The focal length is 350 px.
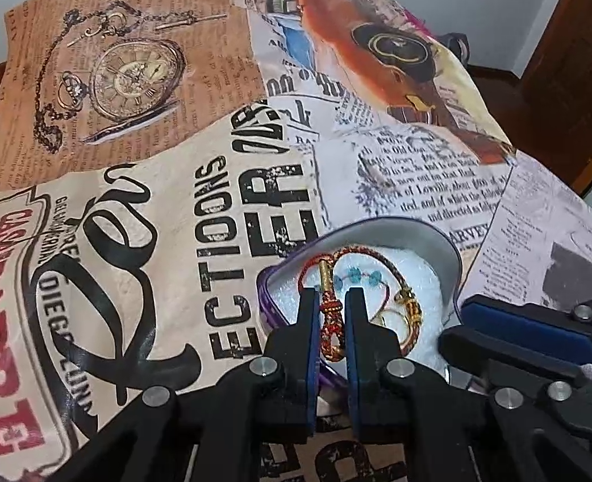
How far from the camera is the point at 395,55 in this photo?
51.5 centimetres

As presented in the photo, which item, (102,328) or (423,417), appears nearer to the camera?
(423,417)

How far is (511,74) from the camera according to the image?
172.8 cm

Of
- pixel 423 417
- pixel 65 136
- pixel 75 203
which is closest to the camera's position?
pixel 423 417

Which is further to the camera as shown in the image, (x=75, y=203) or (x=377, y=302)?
(x=75, y=203)

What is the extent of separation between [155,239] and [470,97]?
0.566 meters

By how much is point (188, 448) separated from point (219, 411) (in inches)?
0.65

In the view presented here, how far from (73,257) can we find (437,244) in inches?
8.23

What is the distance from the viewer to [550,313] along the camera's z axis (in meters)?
0.100

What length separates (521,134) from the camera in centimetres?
143.7

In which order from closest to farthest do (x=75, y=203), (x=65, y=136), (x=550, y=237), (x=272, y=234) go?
(x=272, y=234), (x=550, y=237), (x=75, y=203), (x=65, y=136)

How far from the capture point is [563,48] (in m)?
1.278

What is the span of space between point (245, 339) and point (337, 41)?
1.694 ft

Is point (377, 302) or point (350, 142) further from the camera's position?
point (350, 142)

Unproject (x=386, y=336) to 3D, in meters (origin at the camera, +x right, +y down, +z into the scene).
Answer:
(0.025, 0.028, 0.096)

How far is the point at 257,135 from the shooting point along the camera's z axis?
0.843ft

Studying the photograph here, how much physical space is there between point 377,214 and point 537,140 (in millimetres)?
1767

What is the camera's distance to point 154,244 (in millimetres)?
201

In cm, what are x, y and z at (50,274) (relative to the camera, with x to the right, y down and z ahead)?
(-14.3, 2.2, 16.6)

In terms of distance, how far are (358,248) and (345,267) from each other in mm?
13

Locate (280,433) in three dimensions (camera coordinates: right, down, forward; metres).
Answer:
(-0.005, 0.045, 0.072)

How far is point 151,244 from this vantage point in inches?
7.96

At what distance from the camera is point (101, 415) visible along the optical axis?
0.135 m
